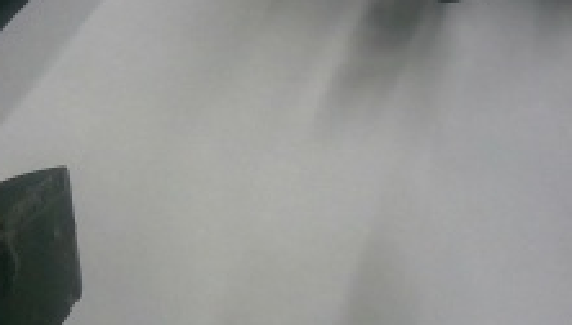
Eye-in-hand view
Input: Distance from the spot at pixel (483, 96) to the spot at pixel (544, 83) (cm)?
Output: About 3.5 centimeters, straight-line.
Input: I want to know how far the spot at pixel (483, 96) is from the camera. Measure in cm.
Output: That's 22.1 centimeters.
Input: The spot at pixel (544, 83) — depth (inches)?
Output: Its depth is about 9.2 inches.
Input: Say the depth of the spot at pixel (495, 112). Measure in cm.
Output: 21.7 centimeters, roughly.
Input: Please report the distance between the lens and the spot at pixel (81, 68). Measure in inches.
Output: About 7.4 inches.
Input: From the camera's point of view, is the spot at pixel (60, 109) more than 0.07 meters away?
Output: yes
